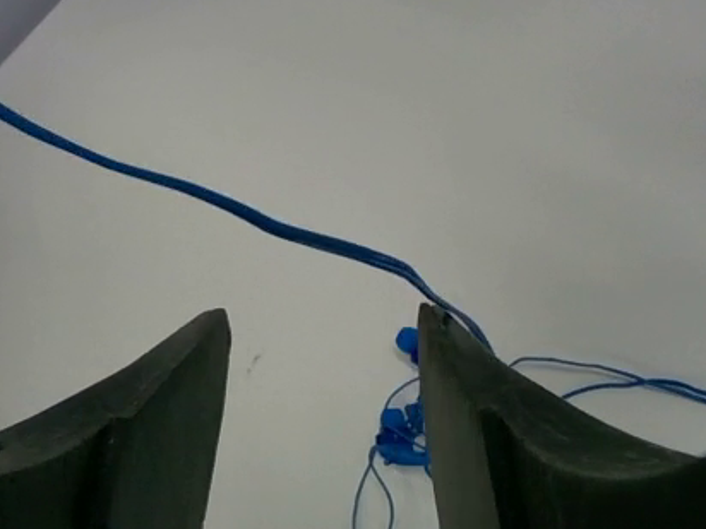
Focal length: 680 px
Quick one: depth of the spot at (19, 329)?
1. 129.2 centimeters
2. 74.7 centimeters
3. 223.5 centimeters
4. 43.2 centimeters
4
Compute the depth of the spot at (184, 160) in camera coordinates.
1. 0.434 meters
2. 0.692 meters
1
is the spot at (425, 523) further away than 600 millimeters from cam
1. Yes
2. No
2
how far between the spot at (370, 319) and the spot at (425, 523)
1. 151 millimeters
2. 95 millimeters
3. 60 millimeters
2
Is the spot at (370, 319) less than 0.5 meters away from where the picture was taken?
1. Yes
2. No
1
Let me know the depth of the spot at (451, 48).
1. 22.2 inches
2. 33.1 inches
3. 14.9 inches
3
